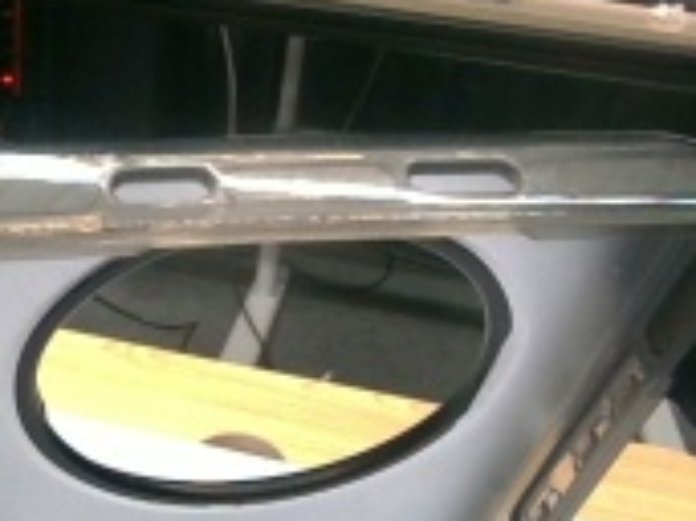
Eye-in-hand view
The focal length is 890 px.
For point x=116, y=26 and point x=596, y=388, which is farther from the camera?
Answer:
Point x=116, y=26 is the farther one.
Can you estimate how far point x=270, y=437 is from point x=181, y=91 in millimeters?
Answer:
The distance is about 1416 mm.
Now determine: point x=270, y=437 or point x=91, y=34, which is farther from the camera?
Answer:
Farther: point x=91, y=34
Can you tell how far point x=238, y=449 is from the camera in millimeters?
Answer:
About 462 mm.
